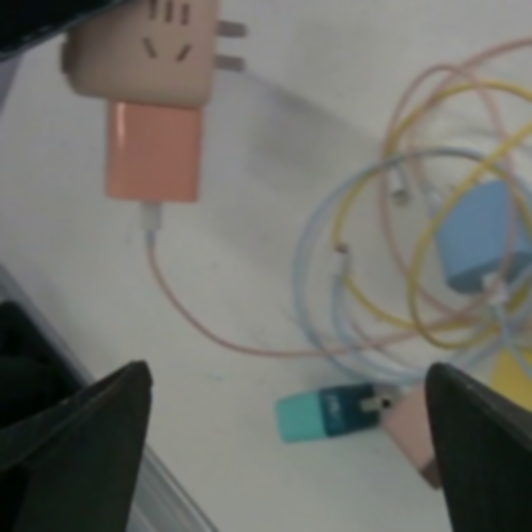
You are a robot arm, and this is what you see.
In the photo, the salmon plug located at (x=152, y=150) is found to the left of the gripper.
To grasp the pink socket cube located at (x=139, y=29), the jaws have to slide left.
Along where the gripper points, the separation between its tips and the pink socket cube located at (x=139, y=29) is 14.0 centimeters.
